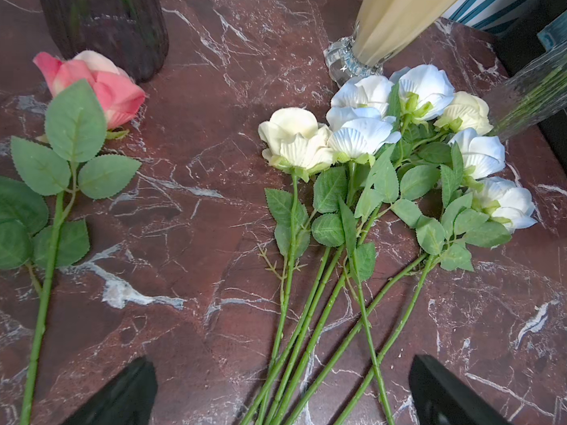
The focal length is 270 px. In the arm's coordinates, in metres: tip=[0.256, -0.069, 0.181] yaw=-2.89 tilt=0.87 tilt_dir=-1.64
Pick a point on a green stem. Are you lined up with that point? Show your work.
Green stem: pixel (434, 259)
Spot straight below the gripper: (217, 337)
Error right in the picture ~ 0.260 m
Error up in the picture ~ 0.079 m
Picture right, in the arm's axes = (cos(yaw), sin(yaw)) = (cos(-2.89), sin(-2.89)) = (-0.969, -0.249)
Picture up, in the arm's axes = (-sin(yaw), cos(yaw)) = (0.249, -0.969)
Move = error right * picture right + error up * picture up = 0.260 * (-0.969, -0.249) + 0.079 * (0.249, -0.969) = (-0.232, -0.141) m
Goal = tip + move = (0.256, -0.069) + (-0.232, -0.141) = (0.024, -0.210) m
Distance to move = sqrt((-0.232)**2 + (-0.141)**2) = 0.271 m
Lined up (within 0.02 m)? 0.271 >= 0.02, so no
